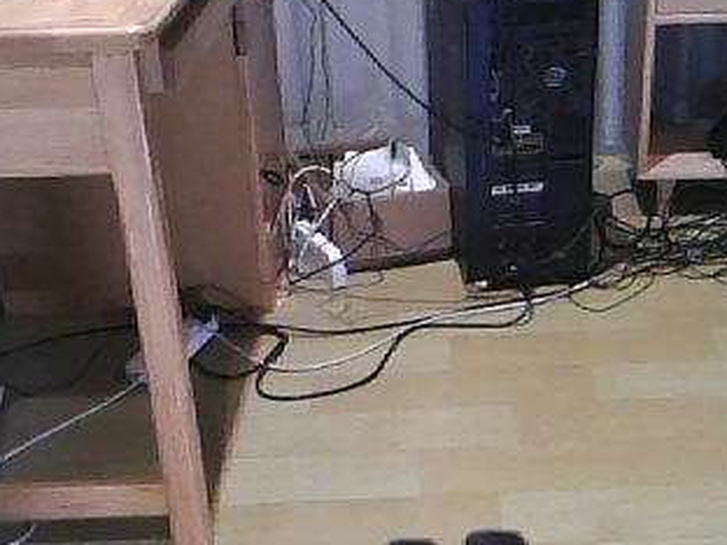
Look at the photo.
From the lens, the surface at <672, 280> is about 7.5 ft away.
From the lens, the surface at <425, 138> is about 9.1 ft away.
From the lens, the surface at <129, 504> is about 5.0 ft away.
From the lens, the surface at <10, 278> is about 7.3 ft away.
